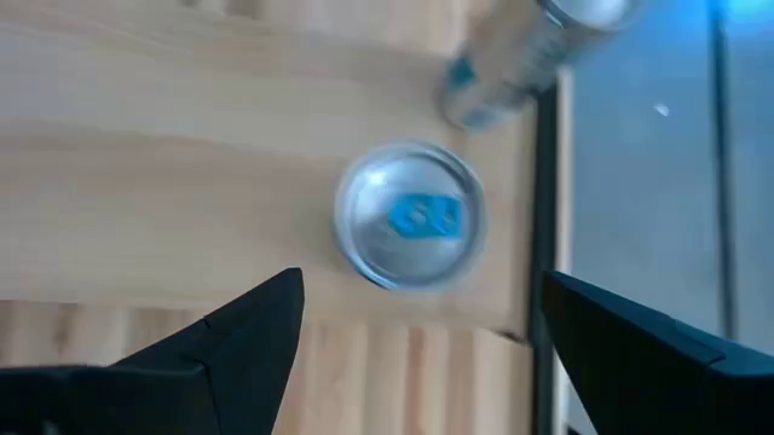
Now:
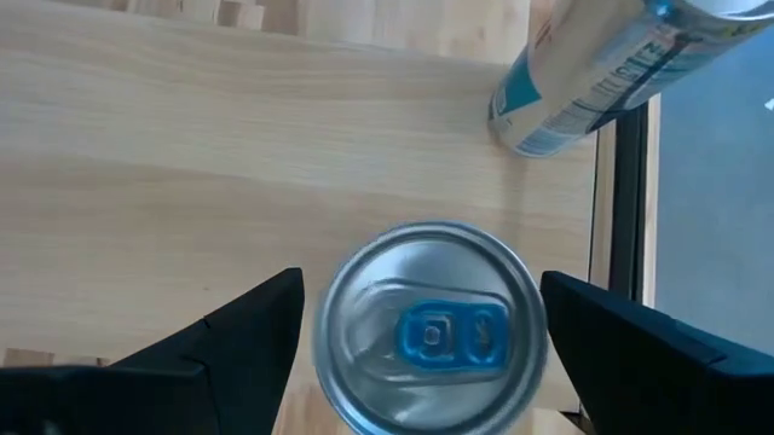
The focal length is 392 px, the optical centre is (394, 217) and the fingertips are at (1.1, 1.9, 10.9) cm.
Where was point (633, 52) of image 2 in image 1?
[538, 45]
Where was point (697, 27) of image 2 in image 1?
[573, 30]
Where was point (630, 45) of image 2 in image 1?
[537, 40]
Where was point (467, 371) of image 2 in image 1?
[437, 239]
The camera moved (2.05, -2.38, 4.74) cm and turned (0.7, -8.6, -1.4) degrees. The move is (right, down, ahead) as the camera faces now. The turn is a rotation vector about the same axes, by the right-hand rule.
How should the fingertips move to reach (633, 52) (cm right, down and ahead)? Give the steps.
Same point in image 1: (538, 45)
Lens distortion: small
Without the rotation = (538, 45) rotated by (-0.7, 8.6, 1.4) degrees = (613, 43)
Shift in x = 613 - 633 = -20 px
Pixels from centre = 613 - 394 = 219 px
Depth = (focal length * move right - pixels from centre * move ahead) / shift = (392 * 2.05 - 219 * 4.74) / (-20) = (803.6 - 1038.06) / (-20) = -234.46 / (-20) = 11.7 cm
Right of the camera = (x - centre x) * depth / focal length = (633 - 394) * 11.7 / 392 = 7.1 cm
Down from the camera = (y - centre y) * depth / focal length = (52 - 217) * 11.7 / 392 = -4.9 cm
Offset = (right, down, depth) - fingertips = (7.1, -4.9, 11.7) - (1.1, 1.9, 10.9) = (6.0, -6.8, 0.8) cm
If I closed now, would that point be between the fingertips? no
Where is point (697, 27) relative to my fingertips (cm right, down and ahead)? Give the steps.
Same point in image 1: (573, 30)
Lens distortion: small
Without the rotation = (573, 30) rotated by (-0.7, 8.6, 1.4) degrees = (654, 25)
Shift in x = 654 - 697 = -43 px
Pixels from centre = 654 - 394 = 260 px
Depth = (focal length * move right - pixels from centre * move ahead) / shift = (392 * 2.05 - 260 * 4.74) / (-43) = (803.6 - 1232.4) / (-43) = -428.8 / (-43) = 10.0 cm
Right of the camera: about 7.9 cm
Down from the camera: about -4.9 cm
Offset = (right, down, depth) - fingertips = (7.9, -4.9, 10.0) - (1.1, 1.9, 10.9) = (6.8, -6.8, -0.9) cm
If I closed now, would that point be between the fingertips? no
